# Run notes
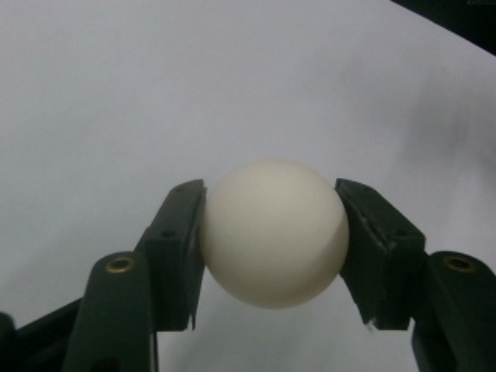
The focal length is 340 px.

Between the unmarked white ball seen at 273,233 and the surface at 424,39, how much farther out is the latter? ~0.282 m
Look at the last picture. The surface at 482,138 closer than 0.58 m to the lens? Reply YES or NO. YES
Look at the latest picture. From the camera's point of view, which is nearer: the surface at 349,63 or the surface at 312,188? The surface at 312,188
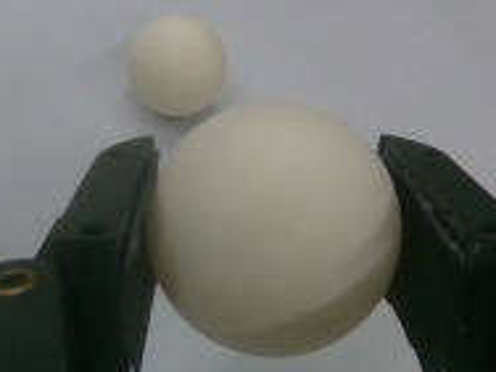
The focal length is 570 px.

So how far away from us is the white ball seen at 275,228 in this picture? ~0.068 m
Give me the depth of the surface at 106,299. ~0.072 m
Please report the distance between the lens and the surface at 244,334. ~0.082 m
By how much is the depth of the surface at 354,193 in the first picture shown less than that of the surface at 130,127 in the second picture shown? 0.147 m
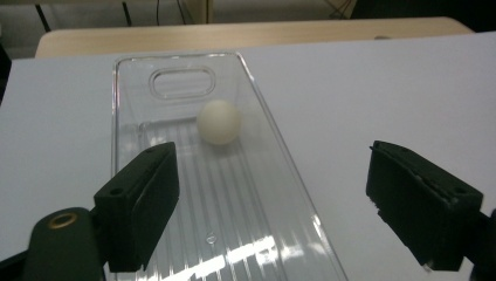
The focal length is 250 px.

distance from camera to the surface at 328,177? ~0.239 m
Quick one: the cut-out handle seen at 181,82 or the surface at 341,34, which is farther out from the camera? The surface at 341,34
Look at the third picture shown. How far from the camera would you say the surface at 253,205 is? ~0.213 m
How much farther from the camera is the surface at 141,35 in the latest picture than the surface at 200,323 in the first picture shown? 0.233 m
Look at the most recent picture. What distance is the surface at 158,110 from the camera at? ~0.244 m
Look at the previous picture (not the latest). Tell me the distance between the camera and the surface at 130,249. ~0.077 m
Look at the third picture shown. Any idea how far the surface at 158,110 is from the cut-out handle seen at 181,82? ~0.038 m
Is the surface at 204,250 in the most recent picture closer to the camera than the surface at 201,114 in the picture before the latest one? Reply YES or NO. YES
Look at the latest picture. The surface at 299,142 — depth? ~0.262 m
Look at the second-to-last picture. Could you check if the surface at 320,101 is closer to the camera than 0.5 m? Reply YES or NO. YES
